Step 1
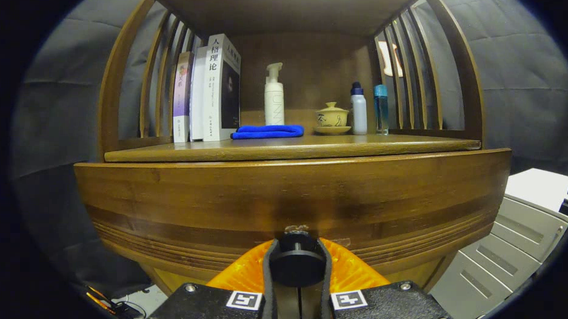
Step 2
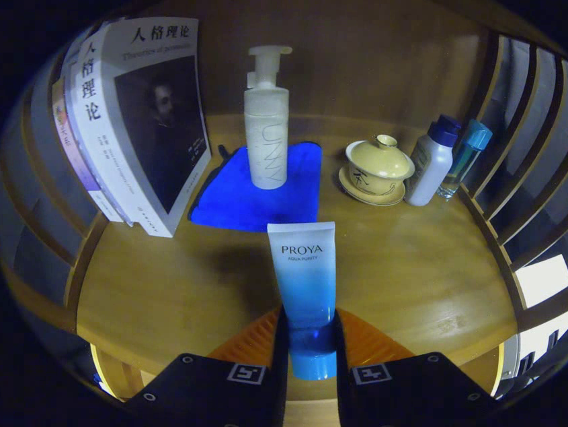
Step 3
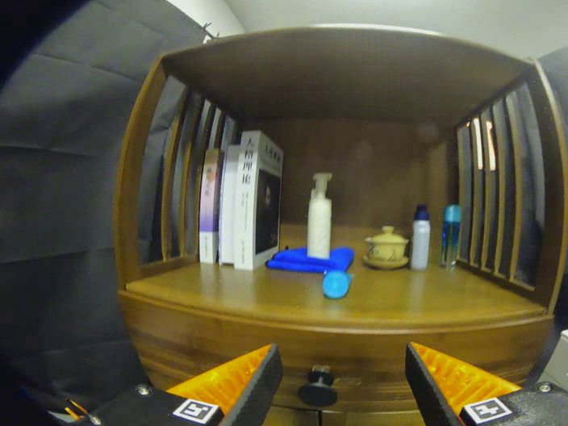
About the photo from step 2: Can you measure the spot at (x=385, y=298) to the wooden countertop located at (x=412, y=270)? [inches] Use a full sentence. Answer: Taking depth into account, the spot at (x=385, y=298) and the wooden countertop located at (x=412, y=270) are 1.9 inches apart.
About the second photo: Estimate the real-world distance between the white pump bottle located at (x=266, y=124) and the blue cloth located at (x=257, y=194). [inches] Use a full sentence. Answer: The actual distance between the white pump bottle located at (x=266, y=124) and the blue cloth located at (x=257, y=194) is close to 3.5 inches.
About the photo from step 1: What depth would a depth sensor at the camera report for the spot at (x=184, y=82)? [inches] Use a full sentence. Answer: As far as I can tell, the spot at (x=184, y=82) is 14.3 inches from the camera.
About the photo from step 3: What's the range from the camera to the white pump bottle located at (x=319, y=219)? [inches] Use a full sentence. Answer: The z-distance from the camera to the white pump bottle located at (x=319, y=219) is 19.2 inches.
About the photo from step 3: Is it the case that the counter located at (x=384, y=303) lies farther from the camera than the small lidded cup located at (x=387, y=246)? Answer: Nope.
